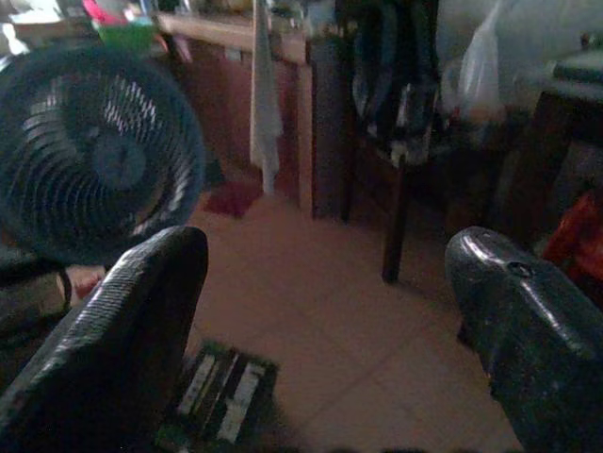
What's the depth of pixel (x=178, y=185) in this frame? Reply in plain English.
Somewhere near 496 mm.
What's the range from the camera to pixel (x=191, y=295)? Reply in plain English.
91 mm or so.
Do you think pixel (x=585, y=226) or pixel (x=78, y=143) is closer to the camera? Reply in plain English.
That would be pixel (x=78, y=143).
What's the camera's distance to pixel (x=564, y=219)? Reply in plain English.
Roughly 835 mm.
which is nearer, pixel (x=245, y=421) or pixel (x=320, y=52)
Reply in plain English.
It's pixel (x=245, y=421).
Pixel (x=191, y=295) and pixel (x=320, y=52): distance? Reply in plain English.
It comes to 1276 mm.
